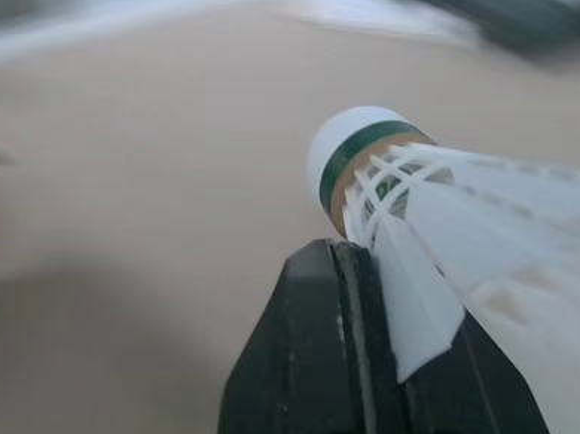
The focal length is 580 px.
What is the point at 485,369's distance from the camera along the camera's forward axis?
6.4cm

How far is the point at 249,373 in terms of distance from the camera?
0.065m

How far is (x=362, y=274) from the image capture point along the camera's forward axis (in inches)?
2.99

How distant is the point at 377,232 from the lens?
0.091 metres

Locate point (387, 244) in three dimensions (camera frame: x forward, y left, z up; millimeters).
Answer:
(85, -14, -4)

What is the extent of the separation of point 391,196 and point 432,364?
0.040 metres

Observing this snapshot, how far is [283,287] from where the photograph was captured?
7.3 centimetres

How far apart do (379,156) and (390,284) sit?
0.037 metres

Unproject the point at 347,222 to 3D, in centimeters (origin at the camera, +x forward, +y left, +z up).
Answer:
(10.2, -1.0, -0.1)

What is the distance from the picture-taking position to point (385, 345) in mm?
65

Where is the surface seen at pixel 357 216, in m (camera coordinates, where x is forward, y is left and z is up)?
(0.100, -0.012, 0.000)

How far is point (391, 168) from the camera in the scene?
0.102 meters

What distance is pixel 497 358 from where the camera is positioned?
0.066m

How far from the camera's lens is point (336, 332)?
0.066m
